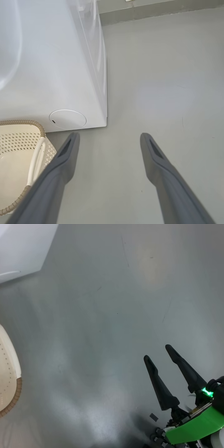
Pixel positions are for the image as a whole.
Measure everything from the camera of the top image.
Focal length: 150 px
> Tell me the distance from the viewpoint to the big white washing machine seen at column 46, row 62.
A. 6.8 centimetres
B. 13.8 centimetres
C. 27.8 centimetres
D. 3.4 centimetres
C.
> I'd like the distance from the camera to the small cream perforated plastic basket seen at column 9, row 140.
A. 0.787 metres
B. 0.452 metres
B.
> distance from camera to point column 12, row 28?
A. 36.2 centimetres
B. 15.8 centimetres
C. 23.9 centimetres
C.
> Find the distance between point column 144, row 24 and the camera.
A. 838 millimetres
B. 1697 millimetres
A.
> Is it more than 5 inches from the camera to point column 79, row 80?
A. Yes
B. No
A.
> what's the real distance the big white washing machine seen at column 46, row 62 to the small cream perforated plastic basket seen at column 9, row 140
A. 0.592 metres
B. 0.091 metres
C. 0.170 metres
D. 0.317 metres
D.
